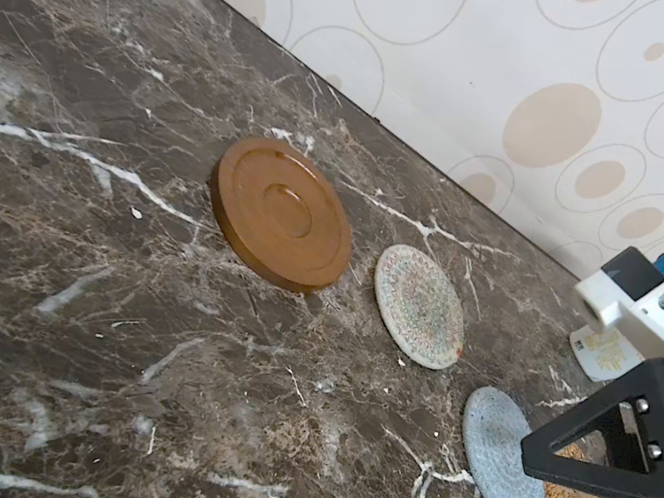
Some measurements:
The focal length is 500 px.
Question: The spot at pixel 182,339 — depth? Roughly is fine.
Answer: The spot at pixel 182,339 has a depth from the camera of 27cm.

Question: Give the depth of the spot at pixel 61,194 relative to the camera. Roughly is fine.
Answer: The distance from the camera to the spot at pixel 61,194 is 27cm.

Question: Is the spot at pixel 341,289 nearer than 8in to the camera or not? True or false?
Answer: false

